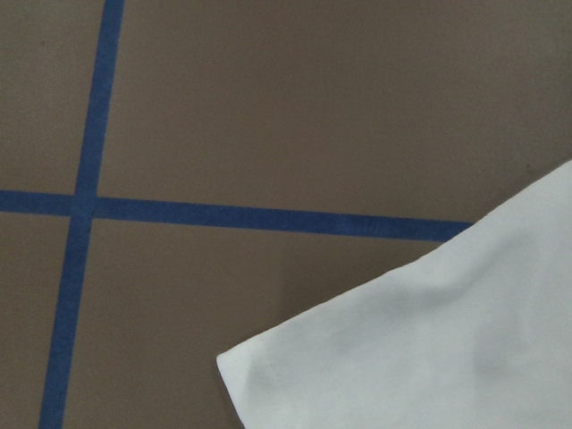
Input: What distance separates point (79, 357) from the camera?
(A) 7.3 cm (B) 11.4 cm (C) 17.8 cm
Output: (C)
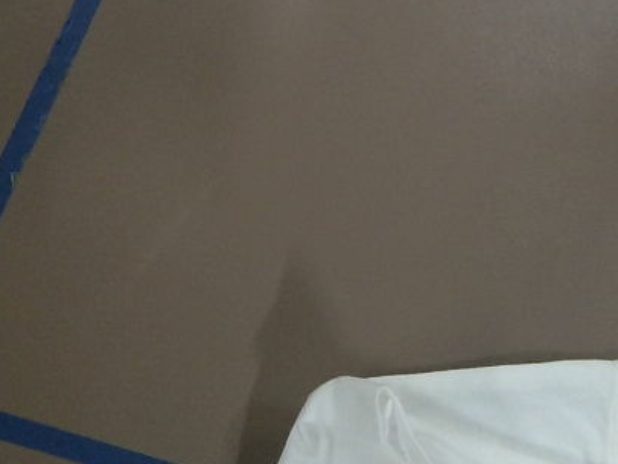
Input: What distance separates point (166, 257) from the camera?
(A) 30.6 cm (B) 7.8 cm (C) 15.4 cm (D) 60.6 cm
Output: (A)
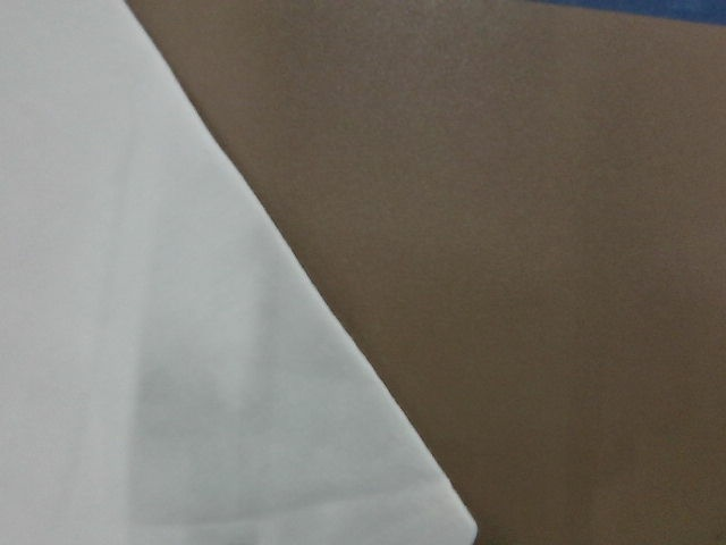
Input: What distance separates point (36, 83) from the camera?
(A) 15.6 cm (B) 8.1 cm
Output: (A)
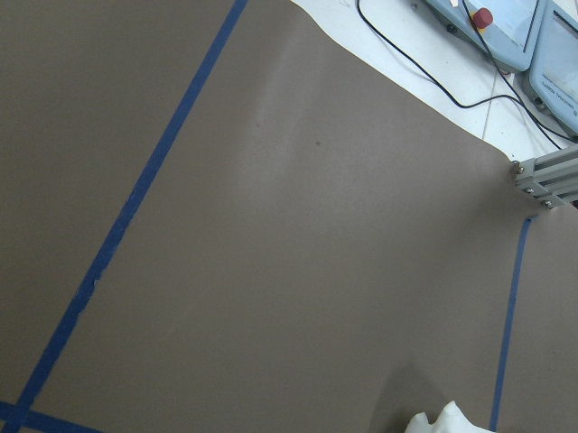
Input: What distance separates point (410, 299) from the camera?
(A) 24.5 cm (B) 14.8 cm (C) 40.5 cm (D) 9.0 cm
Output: (C)
